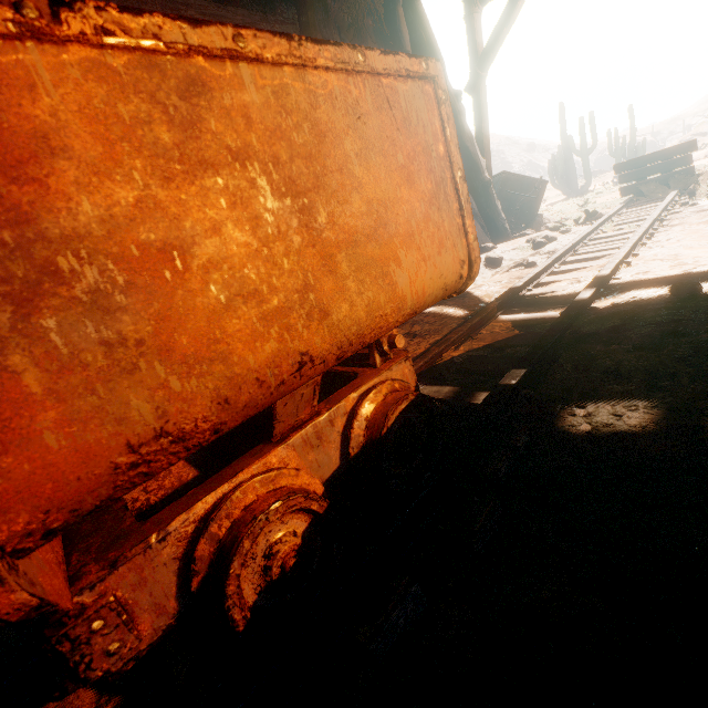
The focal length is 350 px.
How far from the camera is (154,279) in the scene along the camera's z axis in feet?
1.98

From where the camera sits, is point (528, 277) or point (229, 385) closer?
point (229, 385)

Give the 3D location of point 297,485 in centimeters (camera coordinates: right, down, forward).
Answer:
(-16, 38, 102)

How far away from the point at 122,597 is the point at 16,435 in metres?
0.53

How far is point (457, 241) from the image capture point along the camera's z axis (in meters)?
1.24

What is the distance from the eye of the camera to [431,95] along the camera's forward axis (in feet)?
3.71

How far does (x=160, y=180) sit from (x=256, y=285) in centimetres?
24

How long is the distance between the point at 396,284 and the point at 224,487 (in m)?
0.74

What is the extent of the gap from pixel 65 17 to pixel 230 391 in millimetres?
620

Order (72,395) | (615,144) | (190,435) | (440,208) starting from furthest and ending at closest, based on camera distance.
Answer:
(615,144)
(440,208)
(190,435)
(72,395)

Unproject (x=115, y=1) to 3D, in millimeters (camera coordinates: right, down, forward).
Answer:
(-1761, -2603, 2615)

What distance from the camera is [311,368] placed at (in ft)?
2.83

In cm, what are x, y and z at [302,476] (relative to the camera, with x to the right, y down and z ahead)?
(-15, 36, 105)

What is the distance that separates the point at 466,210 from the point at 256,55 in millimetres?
805

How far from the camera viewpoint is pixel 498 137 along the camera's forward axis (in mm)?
56656

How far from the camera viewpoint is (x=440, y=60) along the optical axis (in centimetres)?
113

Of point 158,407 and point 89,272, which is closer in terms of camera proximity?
point 89,272

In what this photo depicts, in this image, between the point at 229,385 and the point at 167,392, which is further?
the point at 229,385

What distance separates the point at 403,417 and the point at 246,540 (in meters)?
0.65

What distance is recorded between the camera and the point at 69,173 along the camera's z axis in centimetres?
53

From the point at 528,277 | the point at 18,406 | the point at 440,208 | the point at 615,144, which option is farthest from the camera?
the point at 615,144

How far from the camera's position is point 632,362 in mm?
1736

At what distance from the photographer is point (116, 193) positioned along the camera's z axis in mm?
567
